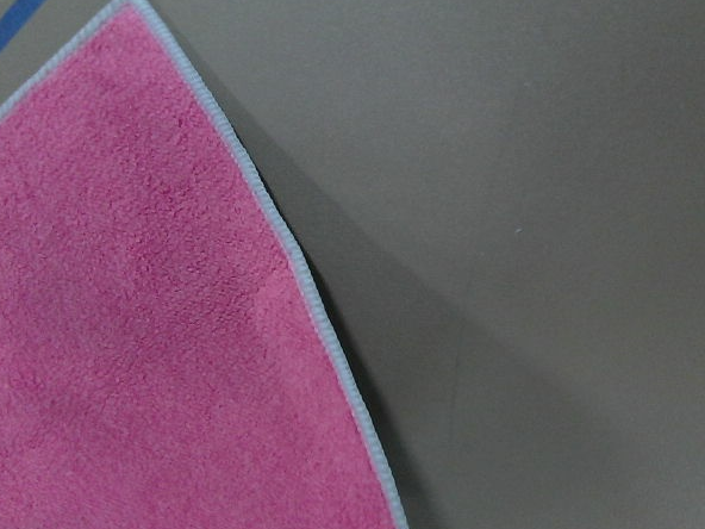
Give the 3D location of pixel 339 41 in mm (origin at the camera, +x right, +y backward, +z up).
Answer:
(-5, -208, 84)

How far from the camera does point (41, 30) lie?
0.236 metres

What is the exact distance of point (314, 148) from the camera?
213 mm

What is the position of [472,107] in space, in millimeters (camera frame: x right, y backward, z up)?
(43, -199, 57)

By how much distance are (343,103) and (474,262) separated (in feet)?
0.256

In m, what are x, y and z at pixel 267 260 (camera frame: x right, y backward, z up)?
(-0.033, -0.213, 0.002)

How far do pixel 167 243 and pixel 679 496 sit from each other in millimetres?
211

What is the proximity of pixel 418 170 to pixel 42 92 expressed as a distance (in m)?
0.164

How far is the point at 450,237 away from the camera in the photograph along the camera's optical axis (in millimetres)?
203

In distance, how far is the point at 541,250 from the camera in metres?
0.196

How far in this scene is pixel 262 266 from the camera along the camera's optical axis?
8.39 inches

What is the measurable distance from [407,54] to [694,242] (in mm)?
120

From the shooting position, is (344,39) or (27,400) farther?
(27,400)

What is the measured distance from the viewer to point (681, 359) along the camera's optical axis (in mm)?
188

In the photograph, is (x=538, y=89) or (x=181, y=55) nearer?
(x=538, y=89)

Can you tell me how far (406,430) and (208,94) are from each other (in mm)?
153

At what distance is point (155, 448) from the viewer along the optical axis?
0.723ft

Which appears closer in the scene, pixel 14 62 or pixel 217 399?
pixel 217 399

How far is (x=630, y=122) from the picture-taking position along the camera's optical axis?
0.187 m

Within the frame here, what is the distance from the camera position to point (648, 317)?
0.189m

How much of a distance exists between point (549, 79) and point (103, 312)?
0.193 metres
